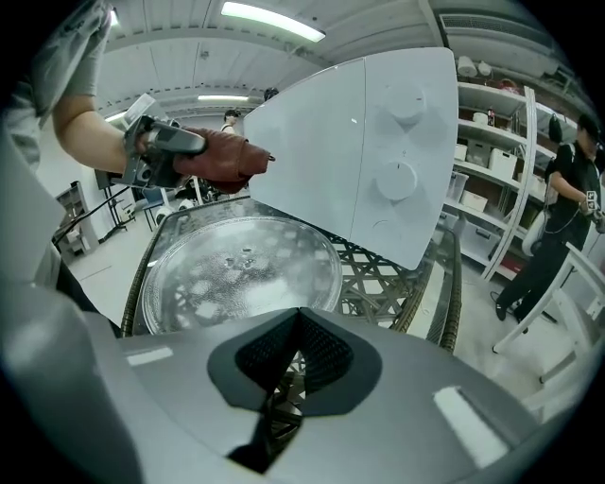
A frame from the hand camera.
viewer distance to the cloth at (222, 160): 167 millimeters
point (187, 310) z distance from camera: 122 millimeters
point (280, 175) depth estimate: 276 millimeters
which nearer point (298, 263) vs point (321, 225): point (298, 263)
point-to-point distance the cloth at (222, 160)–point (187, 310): 193 millimeters
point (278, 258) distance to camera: 206 millimeters
